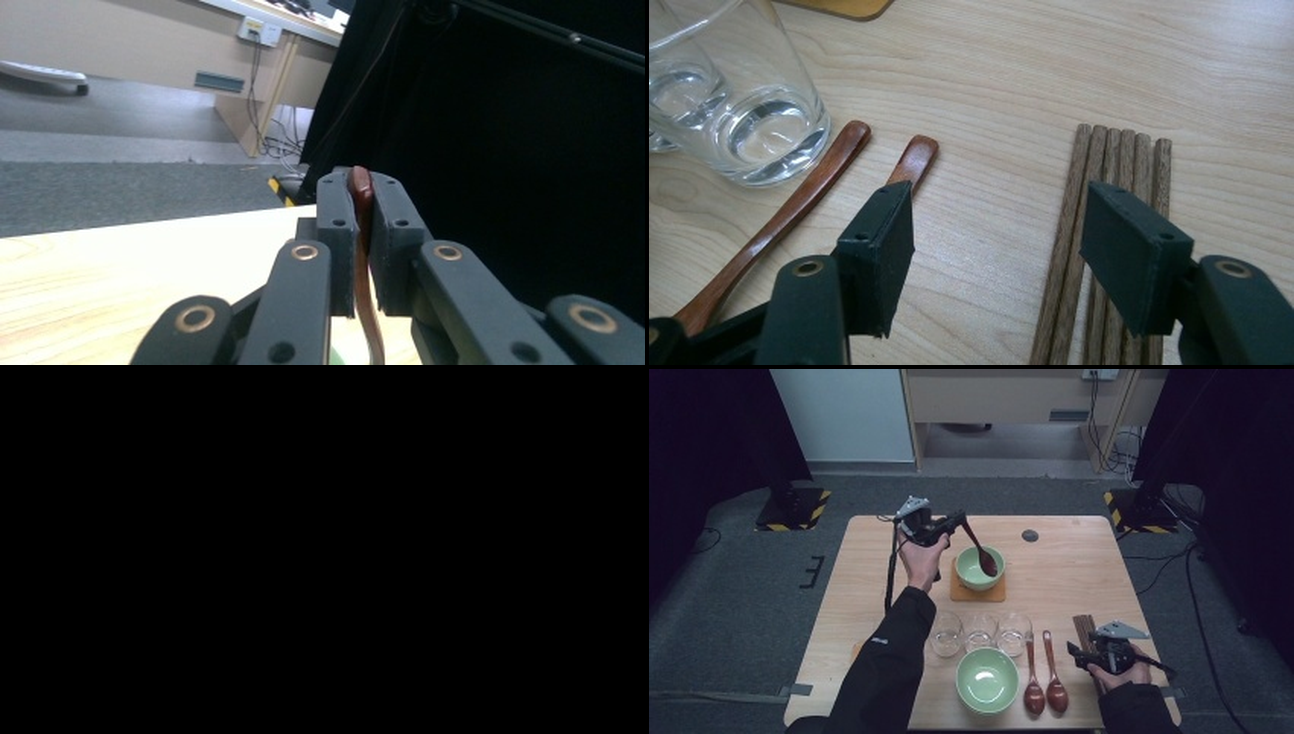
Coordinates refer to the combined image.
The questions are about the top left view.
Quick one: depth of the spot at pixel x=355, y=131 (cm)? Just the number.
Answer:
155.7
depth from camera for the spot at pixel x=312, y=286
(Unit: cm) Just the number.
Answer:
6.1
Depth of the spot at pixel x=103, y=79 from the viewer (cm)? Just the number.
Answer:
176.3
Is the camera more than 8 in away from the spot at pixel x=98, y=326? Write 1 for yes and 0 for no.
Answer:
1
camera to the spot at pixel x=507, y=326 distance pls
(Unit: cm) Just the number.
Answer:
5.2
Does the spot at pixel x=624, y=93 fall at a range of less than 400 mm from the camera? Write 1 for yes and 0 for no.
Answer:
0
